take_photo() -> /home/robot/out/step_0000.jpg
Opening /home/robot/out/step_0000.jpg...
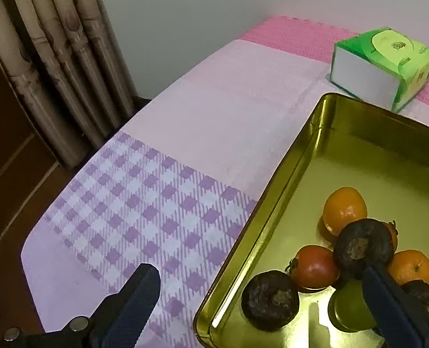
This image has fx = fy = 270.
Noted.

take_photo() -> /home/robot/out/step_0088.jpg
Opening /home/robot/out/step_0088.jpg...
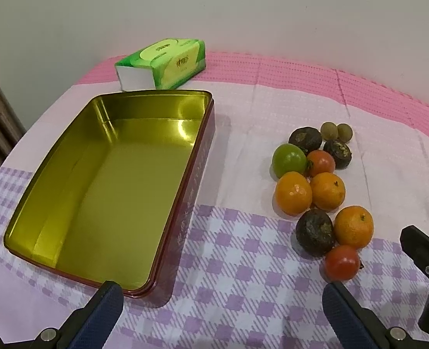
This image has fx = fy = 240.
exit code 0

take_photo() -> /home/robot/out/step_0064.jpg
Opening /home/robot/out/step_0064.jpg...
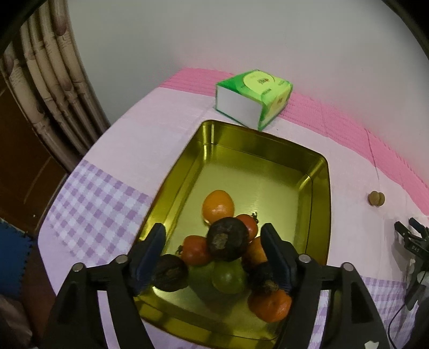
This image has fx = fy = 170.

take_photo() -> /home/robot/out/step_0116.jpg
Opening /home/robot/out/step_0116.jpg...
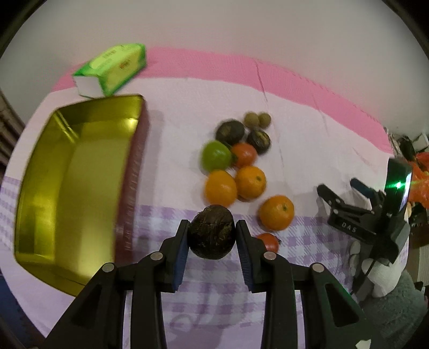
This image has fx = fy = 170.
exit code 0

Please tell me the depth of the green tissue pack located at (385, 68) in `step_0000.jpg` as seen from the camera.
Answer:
9.3 inches
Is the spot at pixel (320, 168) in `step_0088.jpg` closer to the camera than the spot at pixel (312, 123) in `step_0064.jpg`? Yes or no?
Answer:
yes
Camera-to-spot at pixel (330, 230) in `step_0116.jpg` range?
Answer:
7.8 inches
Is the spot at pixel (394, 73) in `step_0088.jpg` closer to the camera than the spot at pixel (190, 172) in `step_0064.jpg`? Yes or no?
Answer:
no
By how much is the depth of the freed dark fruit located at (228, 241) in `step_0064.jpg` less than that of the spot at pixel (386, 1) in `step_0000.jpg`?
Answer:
7.6 inches
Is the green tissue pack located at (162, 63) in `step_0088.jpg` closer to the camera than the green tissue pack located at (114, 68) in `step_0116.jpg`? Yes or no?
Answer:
no
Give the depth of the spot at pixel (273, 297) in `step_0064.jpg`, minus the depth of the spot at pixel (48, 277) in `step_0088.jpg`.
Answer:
-2.5 inches
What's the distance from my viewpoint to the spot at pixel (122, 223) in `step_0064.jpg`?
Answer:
7.3 inches
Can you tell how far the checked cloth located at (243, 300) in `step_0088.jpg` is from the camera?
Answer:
6.8 inches
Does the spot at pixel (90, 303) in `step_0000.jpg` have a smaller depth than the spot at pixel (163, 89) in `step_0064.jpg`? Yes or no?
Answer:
yes
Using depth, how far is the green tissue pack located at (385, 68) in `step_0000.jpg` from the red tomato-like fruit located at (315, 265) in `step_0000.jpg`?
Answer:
8.9 inches
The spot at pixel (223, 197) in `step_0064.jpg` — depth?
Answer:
6.8 inches
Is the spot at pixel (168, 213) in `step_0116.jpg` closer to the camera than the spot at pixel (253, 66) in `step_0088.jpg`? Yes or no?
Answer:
yes
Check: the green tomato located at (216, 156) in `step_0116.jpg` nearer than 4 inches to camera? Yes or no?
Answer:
no
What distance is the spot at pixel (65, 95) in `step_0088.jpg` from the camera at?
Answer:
17.5 inches
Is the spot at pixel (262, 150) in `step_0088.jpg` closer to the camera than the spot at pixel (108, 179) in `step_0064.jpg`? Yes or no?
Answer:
no
